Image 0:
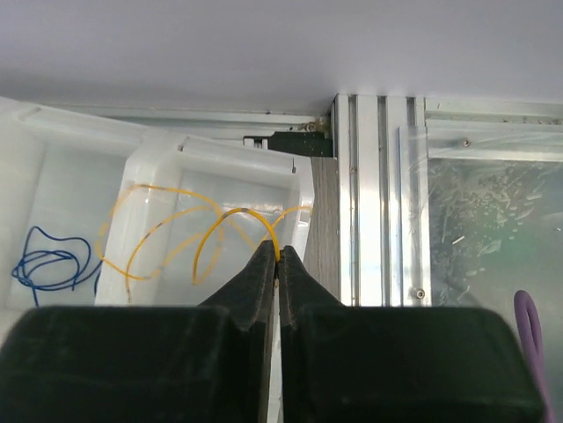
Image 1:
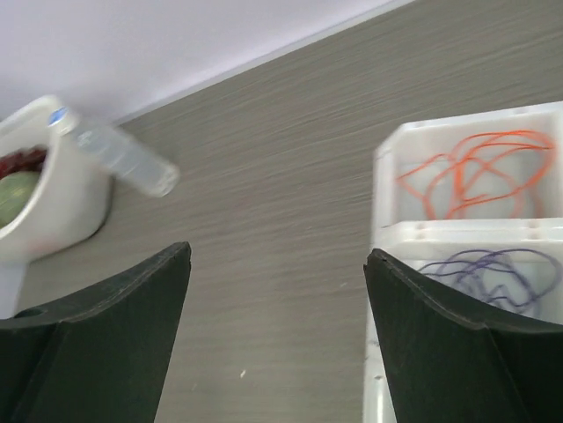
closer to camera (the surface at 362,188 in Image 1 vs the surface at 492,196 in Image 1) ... The surface at 492,196 in Image 1.
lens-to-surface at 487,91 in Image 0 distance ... 325 millimetres.
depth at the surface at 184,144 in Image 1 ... 646 millimetres.
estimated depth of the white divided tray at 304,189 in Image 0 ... 250 millimetres.
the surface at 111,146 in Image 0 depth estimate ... 279 millimetres.
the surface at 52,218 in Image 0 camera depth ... 294 millimetres.
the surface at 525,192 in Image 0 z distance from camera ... 340 millimetres.
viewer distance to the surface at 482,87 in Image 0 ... 316 millimetres.
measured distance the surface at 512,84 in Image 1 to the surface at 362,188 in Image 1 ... 214 millimetres.
